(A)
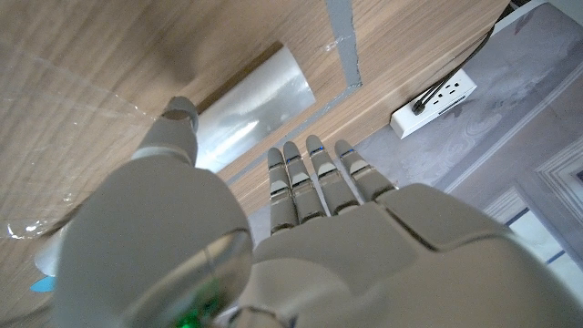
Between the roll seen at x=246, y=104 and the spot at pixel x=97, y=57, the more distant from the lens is the roll seen at x=246, y=104.
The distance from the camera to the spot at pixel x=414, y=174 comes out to 18.2 inches.
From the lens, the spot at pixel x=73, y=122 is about 5.1 inches away.
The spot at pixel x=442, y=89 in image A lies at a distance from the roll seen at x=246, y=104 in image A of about 16.1 inches.
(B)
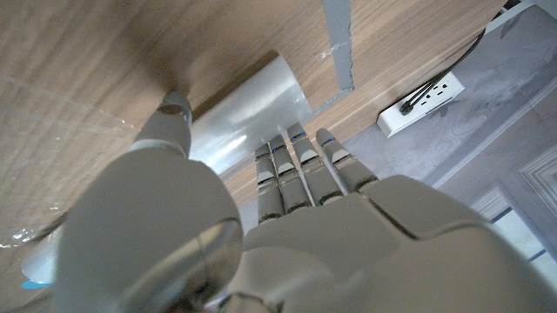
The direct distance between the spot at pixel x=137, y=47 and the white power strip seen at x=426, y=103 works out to 18.1 inches.
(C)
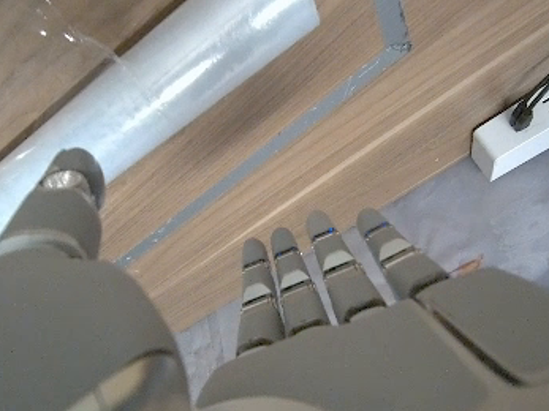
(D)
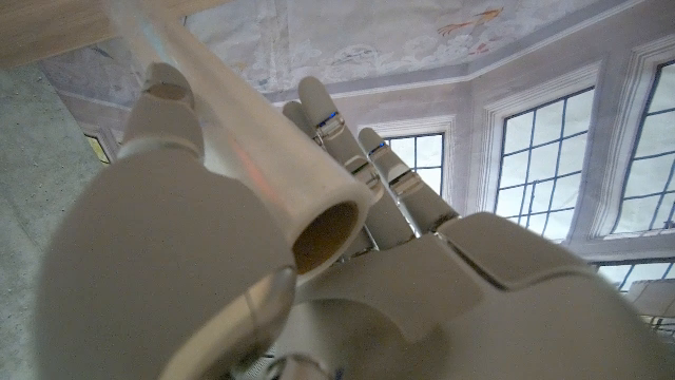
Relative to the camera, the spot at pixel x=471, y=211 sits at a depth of 21.4 inches.
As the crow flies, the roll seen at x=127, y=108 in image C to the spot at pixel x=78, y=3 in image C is 1.8 inches.
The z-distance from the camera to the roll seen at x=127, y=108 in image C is 7.4 inches.
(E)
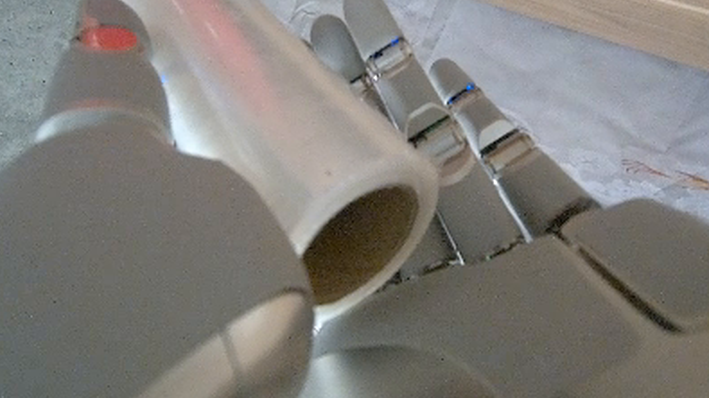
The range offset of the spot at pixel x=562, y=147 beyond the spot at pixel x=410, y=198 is 17.6 inches.
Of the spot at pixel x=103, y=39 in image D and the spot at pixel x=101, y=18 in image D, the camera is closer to the spot at pixel x=101, y=18 in image D.
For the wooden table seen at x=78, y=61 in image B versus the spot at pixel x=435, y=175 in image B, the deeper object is the spot at pixel x=435, y=175 in image B.
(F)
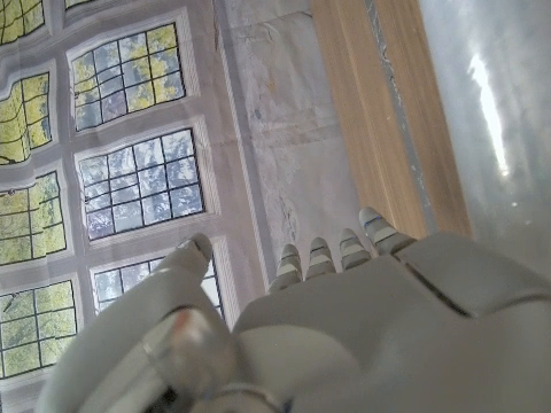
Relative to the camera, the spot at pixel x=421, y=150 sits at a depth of 8.6 inches.
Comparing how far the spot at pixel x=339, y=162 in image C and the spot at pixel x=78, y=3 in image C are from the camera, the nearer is the spot at pixel x=78, y=3 in image C.
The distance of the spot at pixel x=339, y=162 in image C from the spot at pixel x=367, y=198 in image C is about 4.7 inches.
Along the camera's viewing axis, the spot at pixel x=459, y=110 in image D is 18.9 inches out.
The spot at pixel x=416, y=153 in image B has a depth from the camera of 17.4 inches.
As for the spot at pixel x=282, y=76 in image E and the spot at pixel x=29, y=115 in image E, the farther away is the spot at pixel x=29, y=115 in image E.
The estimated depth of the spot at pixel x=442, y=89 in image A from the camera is 15.1 inches.
